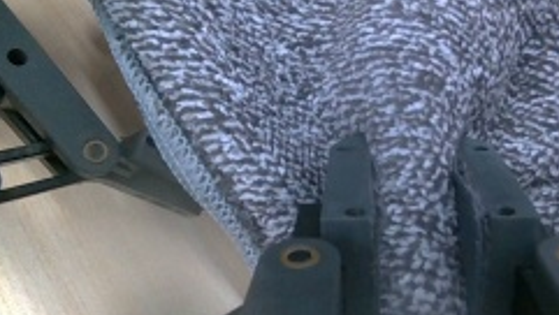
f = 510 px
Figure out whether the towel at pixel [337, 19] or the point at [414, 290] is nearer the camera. The point at [414, 290] is closest.
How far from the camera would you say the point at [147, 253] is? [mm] Estimated at 151 millimeters.
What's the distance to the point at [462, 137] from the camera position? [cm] That's 9.2 centimeters.
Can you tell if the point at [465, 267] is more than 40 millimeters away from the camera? Yep.
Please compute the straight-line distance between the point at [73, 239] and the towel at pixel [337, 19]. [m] About 0.100 meters.
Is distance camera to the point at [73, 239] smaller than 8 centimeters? Nope.
